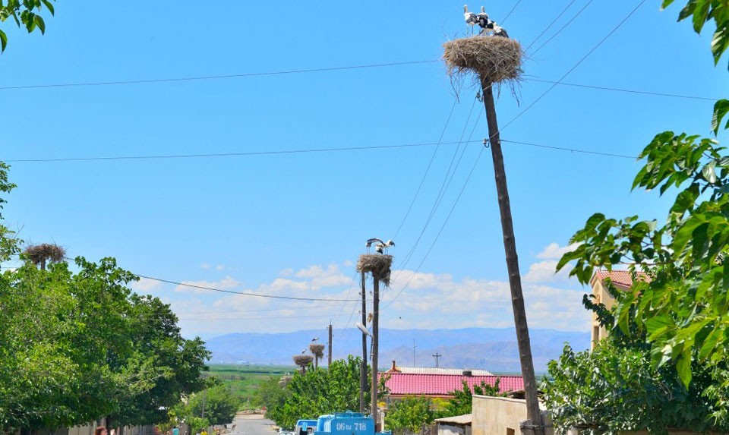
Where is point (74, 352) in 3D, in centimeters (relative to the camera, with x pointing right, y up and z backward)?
(-798, -372, -2405)

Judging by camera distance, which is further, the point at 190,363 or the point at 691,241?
the point at 190,363

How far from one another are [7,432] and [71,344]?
3.32 meters

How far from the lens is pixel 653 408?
15.5 m

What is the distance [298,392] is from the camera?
65.4 metres

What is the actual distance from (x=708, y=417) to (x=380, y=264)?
81.5ft

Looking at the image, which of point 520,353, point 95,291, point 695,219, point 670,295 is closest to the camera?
point 695,219

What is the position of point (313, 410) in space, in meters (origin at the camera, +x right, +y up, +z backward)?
(-3.26, -12.26, -55.50)

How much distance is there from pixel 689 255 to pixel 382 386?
150ft

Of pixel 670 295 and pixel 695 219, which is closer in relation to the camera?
pixel 695 219

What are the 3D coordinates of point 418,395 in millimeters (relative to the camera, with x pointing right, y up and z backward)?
(4052, -13261, -65188)

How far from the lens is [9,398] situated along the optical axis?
67.1ft

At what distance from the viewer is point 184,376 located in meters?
51.9

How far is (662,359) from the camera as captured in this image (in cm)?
420

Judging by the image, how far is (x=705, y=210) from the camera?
428cm

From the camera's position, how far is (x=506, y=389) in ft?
225

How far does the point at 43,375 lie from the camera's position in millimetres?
21484

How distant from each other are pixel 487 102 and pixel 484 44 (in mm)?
1146

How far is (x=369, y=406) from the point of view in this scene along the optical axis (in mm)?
49562

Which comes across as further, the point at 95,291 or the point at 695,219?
the point at 95,291

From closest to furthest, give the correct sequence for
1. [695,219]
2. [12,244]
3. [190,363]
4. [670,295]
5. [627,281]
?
1. [695,219]
2. [670,295]
3. [12,244]
4. [627,281]
5. [190,363]

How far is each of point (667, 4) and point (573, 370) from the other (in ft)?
43.5

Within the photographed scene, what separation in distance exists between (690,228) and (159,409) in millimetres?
50337
